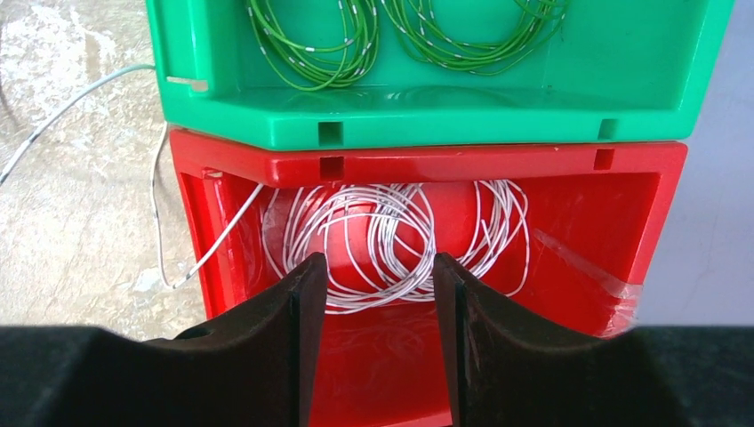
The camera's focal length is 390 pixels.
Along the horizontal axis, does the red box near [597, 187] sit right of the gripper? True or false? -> true
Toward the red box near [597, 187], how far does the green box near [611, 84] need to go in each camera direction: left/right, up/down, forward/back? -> left: 0.0 centimetres; down: 4.0 centimetres; forward: 1.0 centimetres
